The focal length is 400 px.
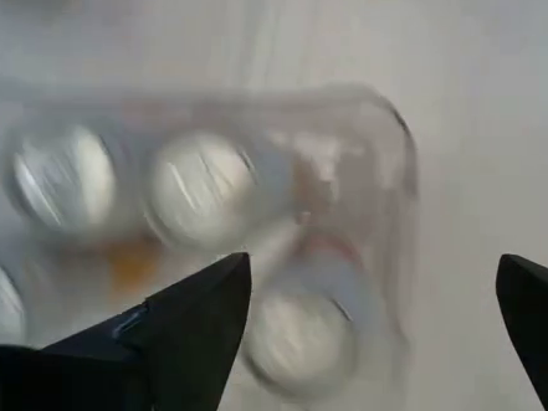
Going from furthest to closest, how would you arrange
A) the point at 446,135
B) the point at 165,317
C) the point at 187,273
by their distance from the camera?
the point at 187,273
the point at 446,135
the point at 165,317

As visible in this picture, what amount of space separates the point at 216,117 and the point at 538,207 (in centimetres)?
24.8

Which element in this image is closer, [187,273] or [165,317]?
[165,317]

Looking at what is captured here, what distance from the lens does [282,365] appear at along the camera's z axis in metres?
0.296

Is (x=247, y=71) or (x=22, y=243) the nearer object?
(x=247, y=71)

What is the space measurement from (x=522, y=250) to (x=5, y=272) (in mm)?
409

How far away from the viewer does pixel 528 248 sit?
0.899 ft

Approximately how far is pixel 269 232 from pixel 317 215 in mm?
39

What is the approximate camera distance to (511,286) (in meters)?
0.089

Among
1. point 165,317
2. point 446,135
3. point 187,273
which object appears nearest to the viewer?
point 165,317

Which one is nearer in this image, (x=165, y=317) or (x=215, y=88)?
(x=165, y=317)

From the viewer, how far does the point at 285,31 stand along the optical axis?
297 mm

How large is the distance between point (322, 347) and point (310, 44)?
0.224 m

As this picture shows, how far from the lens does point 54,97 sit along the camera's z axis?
1.102 feet

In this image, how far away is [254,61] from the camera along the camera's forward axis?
0.303 meters

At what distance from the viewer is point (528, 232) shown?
0.897ft

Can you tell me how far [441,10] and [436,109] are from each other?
0.071 meters

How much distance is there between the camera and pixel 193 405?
7.8 cm

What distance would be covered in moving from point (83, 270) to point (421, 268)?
0.267 m

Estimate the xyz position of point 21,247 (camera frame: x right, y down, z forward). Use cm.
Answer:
(-20.3, 3.4, 35.1)

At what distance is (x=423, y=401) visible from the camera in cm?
29.8

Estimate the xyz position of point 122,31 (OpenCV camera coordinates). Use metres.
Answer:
(-0.114, -0.133, 0.321)

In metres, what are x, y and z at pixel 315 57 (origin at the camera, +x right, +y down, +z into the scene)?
(0.031, -0.109, 0.294)
